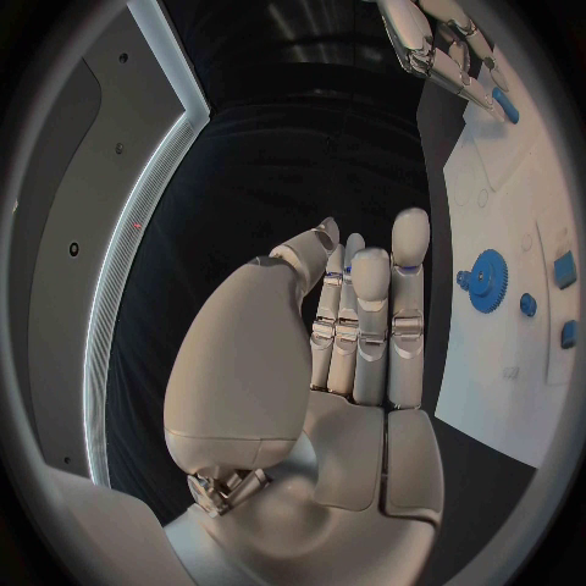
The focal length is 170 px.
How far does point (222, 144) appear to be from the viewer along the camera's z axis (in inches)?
38.12

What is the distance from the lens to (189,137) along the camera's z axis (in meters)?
1.162

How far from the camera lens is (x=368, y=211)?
57.8 cm

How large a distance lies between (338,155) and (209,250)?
729mm

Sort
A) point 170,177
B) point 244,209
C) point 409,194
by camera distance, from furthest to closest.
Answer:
point 170,177
point 244,209
point 409,194

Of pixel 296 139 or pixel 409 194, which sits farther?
pixel 296 139

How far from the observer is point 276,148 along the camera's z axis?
0.790 metres

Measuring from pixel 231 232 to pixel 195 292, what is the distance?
0.283 m

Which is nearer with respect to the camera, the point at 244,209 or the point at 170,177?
the point at 244,209

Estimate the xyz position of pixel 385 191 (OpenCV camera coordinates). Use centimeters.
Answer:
(37.7, -34.3, 58.0)

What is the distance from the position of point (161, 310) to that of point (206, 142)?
1.163m

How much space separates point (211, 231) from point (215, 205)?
0.140m

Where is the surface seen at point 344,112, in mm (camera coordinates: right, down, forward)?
(306, -881, 750)

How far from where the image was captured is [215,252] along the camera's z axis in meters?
0.722

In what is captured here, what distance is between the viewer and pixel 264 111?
94.2cm

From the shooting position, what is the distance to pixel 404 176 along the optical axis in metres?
0.573

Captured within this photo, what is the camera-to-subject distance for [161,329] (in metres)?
0.715

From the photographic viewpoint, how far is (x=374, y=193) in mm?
589

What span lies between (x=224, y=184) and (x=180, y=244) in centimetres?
37.9

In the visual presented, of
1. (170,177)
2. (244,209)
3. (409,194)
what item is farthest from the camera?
(170,177)

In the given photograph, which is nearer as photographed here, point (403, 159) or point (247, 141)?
point (403, 159)

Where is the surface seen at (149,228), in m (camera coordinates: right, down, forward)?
(-1.178, -0.421, 0.997)

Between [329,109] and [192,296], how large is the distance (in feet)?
3.877
